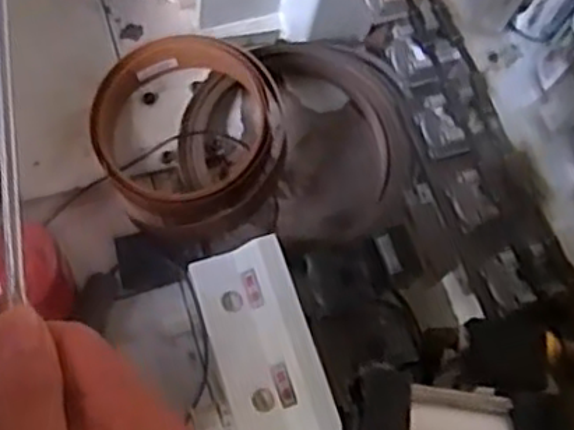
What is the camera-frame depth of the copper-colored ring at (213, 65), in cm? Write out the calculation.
Edges: (184, 33), (184, 237)
Real span parallel to the image plane ≈ 23.1 cm
Apparent span = 237 − 33 = 204 px
Focal length ≈ 830 px
Depth = focal length × real span ÷ apparent span = 830 × 23.1 ÷ 204 = 94.0 cm
